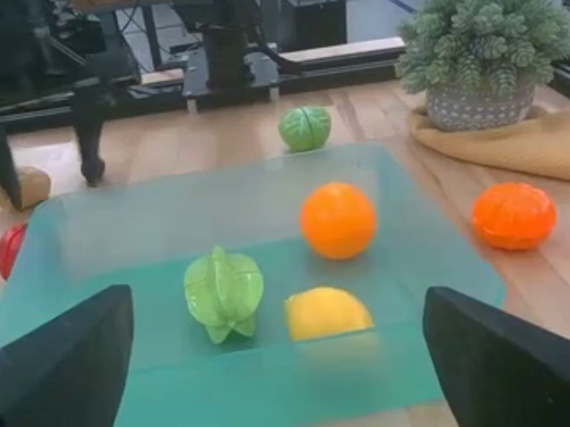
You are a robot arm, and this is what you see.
Report fingertip-to-yellow lemon located at column 327, row 311 range.
Options: 0.190 meters | 0.376 meters
0.190 meters
The orange located at column 338, row 213, left of the hand or right of it?
Options: right | left
right
Report the depth value at the orange located at column 338, row 213.
Options: 0.122 meters | 0.207 meters | 0.351 meters | 0.594 meters
0.351 meters
